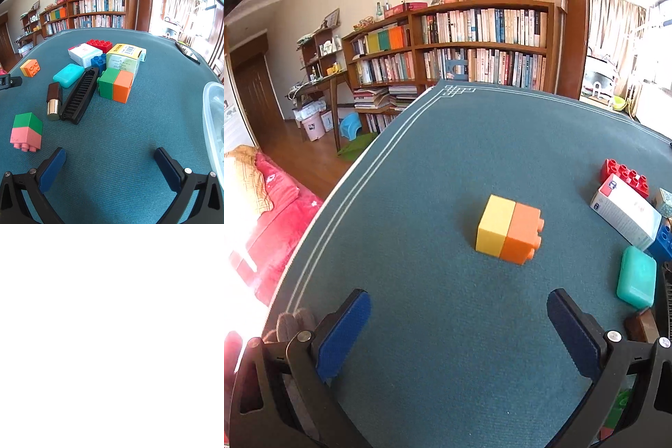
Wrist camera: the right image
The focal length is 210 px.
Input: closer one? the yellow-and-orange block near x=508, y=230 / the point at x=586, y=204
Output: the yellow-and-orange block near x=508, y=230
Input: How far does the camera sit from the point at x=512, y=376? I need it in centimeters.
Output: 10.4 cm
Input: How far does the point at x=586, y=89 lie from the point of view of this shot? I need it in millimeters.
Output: 1904 mm
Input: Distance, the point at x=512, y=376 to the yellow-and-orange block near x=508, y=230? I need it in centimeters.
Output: 9.8 cm
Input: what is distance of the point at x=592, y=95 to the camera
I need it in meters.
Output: 1.892 m
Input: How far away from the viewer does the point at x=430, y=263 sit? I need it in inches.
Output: 6.3 in
